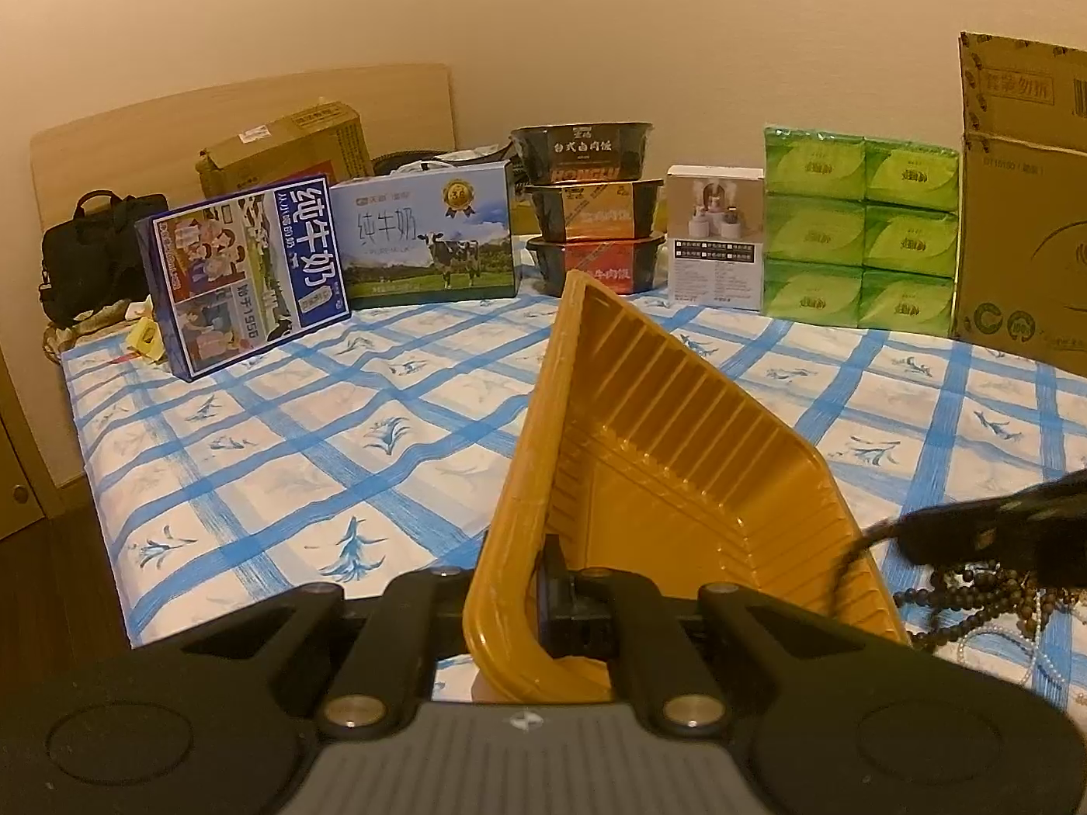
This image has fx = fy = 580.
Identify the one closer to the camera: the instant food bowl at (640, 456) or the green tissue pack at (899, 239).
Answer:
instant food bowl
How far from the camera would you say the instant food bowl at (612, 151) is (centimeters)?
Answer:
75.6
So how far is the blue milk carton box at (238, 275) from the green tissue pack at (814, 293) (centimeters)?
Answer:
75.1
